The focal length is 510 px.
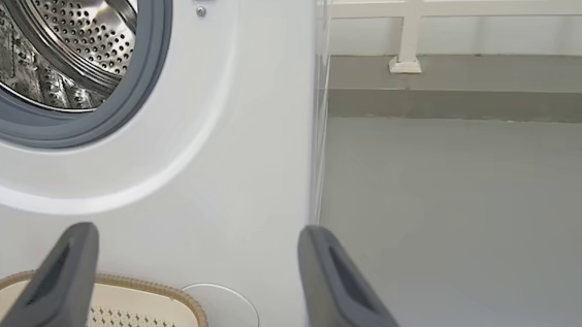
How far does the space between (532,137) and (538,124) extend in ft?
0.22

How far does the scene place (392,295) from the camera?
2.409ft

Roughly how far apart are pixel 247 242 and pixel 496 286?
40.3 centimetres

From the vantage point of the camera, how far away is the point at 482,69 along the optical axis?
123.8 cm

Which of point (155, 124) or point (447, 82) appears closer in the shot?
point (155, 124)

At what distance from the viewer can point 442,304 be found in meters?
0.73

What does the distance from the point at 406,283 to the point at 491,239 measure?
0.17m

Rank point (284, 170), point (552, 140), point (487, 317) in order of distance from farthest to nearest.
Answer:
point (552, 140), point (487, 317), point (284, 170)

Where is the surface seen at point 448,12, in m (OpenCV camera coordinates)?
(0.324, -0.321, 1.162)

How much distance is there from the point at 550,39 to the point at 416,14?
1.083ft

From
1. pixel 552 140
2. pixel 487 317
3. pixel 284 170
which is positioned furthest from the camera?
pixel 552 140

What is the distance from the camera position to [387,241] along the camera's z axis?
0.83 meters

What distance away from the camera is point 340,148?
110.3cm

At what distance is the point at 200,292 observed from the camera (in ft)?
1.88

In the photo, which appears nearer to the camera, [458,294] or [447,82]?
[458,294]

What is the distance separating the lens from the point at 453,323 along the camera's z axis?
698mm

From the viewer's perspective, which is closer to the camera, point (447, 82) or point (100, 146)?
point (100, 146)

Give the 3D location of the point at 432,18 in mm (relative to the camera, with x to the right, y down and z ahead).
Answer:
(314, -333, 1245)

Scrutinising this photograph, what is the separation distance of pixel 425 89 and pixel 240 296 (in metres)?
0.75

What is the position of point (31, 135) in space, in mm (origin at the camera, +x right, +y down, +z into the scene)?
(-278, -30, 504)

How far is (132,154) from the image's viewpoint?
50.6 centimetres

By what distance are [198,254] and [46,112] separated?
0.23 meters

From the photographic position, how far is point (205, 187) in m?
0.50
